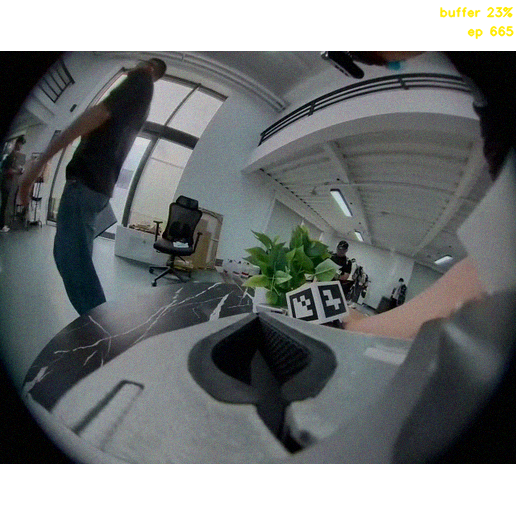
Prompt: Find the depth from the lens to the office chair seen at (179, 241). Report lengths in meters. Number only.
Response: 1.55

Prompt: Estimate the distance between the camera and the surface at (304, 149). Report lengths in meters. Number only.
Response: 1.59

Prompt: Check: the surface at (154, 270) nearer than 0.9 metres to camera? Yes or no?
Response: no

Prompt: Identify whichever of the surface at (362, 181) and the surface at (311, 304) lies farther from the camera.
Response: surface at (362, 181)

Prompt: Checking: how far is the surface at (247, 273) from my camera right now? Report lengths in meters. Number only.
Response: 3.43

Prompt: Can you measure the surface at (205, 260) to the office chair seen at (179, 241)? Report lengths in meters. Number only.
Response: 0.96

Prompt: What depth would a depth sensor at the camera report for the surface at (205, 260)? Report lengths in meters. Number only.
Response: 2.46

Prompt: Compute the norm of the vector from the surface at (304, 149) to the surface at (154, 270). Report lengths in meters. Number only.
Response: 3.15

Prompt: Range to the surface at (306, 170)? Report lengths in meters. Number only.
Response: 2.15

